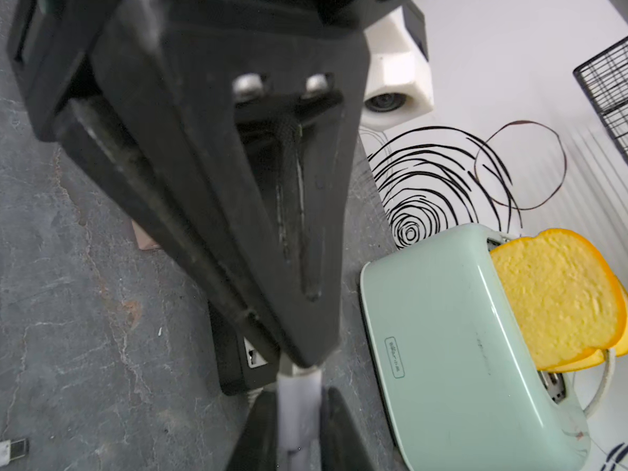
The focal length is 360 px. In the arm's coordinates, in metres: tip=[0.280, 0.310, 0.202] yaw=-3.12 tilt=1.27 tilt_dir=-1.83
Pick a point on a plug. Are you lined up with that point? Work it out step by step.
Plug: pixel (298, 431)
Spot straight below the gripper: (81, 467)
Gap right in the picture ≈ -0.004 m
Gap up in the picture ≈ -0.007 m, ignoring height (the point only appears above the landing spot because of the viewpoint)
Picture right, in the arm's axes = (cos(yaw), sin(yaw)) = (cos(-3.12), sin(-3.12)) = (-1.000, -0.022)
Picture up, in the arm's axes = (-sin(yaw), cos(yaw)) = (0.022, -1.000)
Move = gap right · picture right + gap up · picture up = -0.004 · (-1.000, -0.022) + (-0.007) · (0.022, -1.000) = (0.004, 0.007) m
New position = tip + move = (0.280, 0.310) + (0.004, 0.007) = (0.284, 0.317) m
Length of the move = √(0.004² + 0.007²) = 0.008 m
Lined up (within 0.02 m)? 0.008 < 0.02, so yes
